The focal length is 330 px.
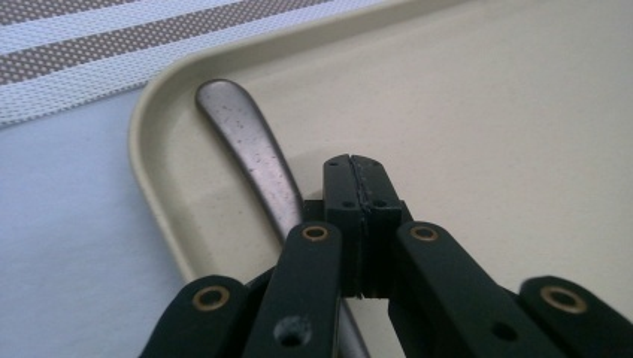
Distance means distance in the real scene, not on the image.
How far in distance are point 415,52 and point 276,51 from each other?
6.6 cm

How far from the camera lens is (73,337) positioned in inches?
3.30

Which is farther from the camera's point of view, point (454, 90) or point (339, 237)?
point (454, 90)

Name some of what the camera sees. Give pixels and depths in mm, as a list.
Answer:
- metal utensil handle [250,152]: 105 mm

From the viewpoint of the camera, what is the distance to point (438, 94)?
143mm

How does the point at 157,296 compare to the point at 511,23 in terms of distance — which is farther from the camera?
the point at 511,23

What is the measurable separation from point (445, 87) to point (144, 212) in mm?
131

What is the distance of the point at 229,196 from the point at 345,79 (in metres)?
0.067

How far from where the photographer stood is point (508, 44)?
6.65 inches

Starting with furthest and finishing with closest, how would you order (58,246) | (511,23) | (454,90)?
(511,23)
(454,90)
(58,246)

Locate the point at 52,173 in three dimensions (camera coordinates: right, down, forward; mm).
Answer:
(-79, -2, 96)

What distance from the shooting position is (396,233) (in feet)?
0.239

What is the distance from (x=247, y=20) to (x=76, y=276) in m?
0.111

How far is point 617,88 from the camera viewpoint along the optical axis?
0.179 metres

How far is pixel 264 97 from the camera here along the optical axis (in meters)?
0.119

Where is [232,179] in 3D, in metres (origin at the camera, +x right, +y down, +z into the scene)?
(-0.027, 0.000, 0.105)

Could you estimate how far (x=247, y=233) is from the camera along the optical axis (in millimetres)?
100

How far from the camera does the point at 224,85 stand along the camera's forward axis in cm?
11.1
